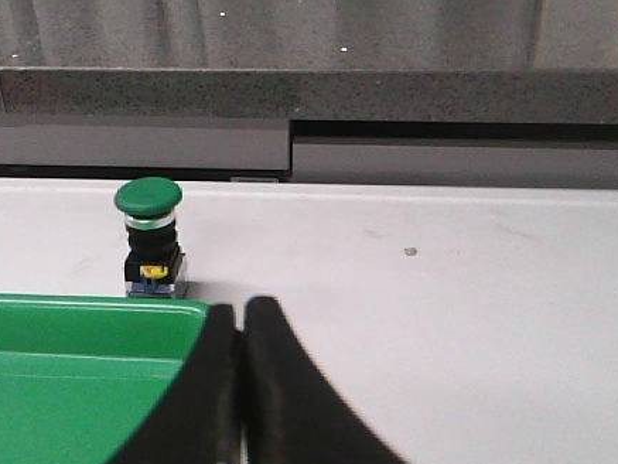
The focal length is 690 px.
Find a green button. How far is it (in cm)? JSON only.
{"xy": [147, 197], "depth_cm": 38.7}
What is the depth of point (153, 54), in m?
0.557
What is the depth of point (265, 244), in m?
0.481
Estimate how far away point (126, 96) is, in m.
0.530
